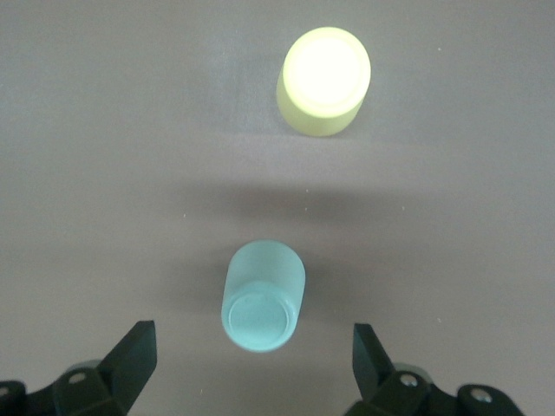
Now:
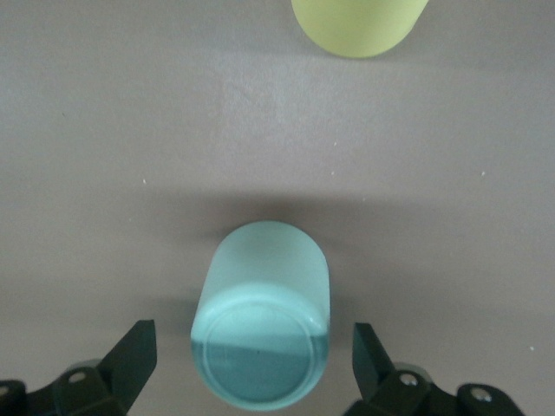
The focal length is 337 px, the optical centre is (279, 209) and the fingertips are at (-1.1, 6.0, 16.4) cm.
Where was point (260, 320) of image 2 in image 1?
[259, 302]
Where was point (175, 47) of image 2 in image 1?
[203, 131]
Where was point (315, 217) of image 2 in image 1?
[296, 237]
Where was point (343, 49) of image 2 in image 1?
[310, 133]
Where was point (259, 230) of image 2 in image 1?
[260, 246]
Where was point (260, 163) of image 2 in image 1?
[259, 203]
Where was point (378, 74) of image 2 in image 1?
[334, 146]
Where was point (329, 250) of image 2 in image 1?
[306, 257]
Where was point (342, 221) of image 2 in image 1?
[314, 239]
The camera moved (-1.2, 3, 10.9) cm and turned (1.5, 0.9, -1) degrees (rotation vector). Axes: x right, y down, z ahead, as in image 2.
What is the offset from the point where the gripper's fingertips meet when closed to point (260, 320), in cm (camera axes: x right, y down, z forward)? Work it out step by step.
Same point in image 1: (259, 302)
Lens distortion: small
Without the rotation = (259, 302) rotated by (-1.5, -0.9, 1) degrees = (252, 311)
Disparity in y = 311 - 320 = -9 px, too small to triangulate
Estimated depth: about 12.6 cm
Right of the camera = (x - centre x) * depth / focal length = (260 - 279) * 12.6 / 337 = -0.7 cm
Down from the camera = (y - centre y) * depth / focal length = (320 - 209) * 12.6 / 337 = 4.2 cm
Offset = (right, down, depth) - fingertips = (-0.7, 4.2, 12.6) - (-1.1, 6.0, 16.4) = (0.4, -1.8, -3.8) cm
Between the fingers? no
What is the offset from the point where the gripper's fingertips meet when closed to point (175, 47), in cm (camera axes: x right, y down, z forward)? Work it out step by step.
Same point in image 1: (203, 131)
Lens distortion: small
Without the rotation = (203, 131) rotated by (-1.5, -0.9, 1) degrees = (199, 139)
Disparity in y = 139 - 47 = 92 px
Pixels from centre = 139 - 209 = -70 px
Depth = (focal length * move down - pixels from centre * move ahead) / disparity = (337 * 3 - (-70) * 10.9) / 92 = (1011 - (-763)) / 92 = 1774 / 92 = 19.3 cm
Right of the camera: about -6.0 cm
Down from the camera: about -9.4 cm
Offset = (right, down, depth) - fingertips = (-6.0, -9.4, 19.3) - (-1.1, 6.0, 16.4) = (-4.9, -15.4, 2.9) cm
Between the fingers? no
